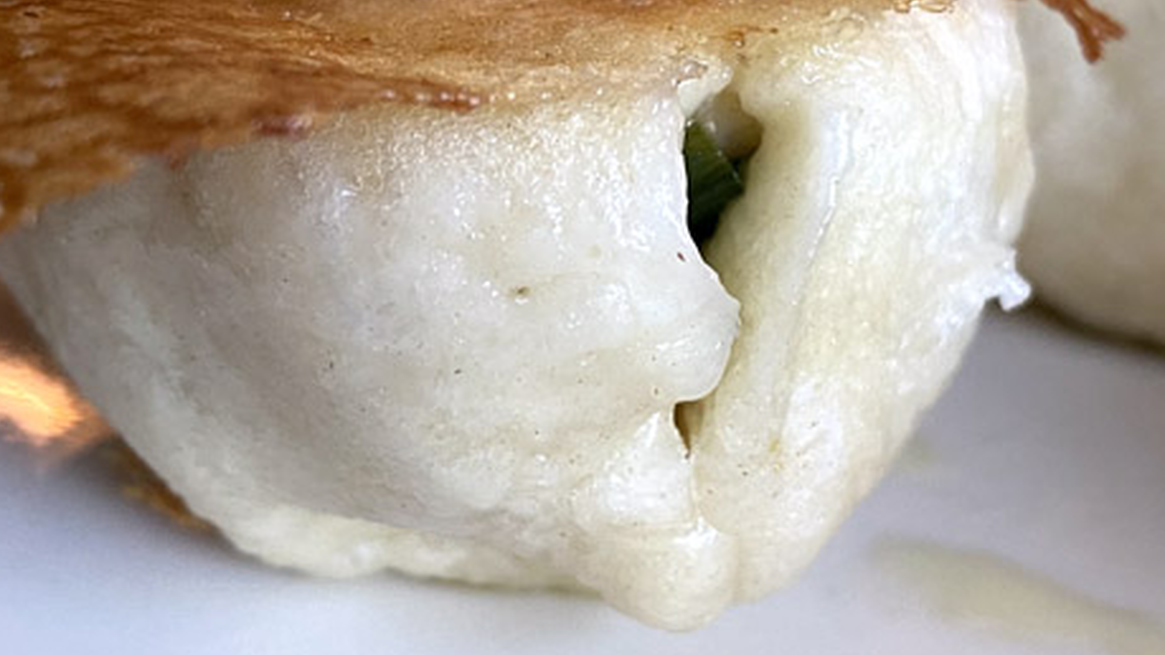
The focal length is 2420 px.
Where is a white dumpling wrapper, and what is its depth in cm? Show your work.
Position in the image: (557, 313)
Opposite edges: (87, 392), (1008, 244)
Size in pixels = √((1008 - 87)² + (392 - 244)²) = 933 px
Actual size ≈ 6.4 cm
Distance = focal length · actual size / size in pixels = 2420 · 6.4 / 933 = 16.6 cm
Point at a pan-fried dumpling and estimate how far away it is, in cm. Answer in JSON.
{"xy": [303, 178], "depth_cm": 15.8}
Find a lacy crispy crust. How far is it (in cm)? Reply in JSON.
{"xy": [135, 62], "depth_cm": 14.8}
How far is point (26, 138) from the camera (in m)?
0.14
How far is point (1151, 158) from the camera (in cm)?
21.0
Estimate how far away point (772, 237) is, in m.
0.17
